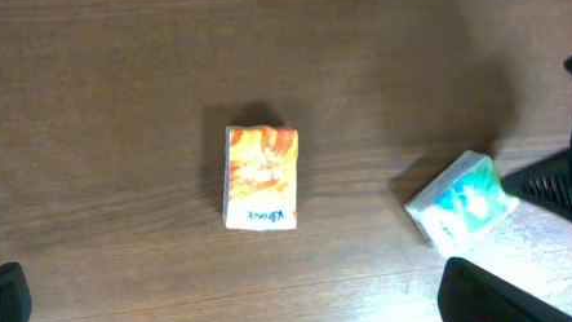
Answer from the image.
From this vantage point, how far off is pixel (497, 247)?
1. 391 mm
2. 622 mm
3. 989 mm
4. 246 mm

1.

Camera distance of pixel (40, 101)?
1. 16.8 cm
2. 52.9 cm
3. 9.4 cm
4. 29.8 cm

4.

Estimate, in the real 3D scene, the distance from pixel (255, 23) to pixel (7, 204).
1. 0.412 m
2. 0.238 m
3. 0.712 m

2.

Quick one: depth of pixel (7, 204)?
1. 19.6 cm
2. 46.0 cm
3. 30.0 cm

3.

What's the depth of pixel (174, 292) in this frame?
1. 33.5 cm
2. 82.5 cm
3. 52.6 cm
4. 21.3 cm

1.

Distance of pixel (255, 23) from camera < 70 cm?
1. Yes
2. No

1.

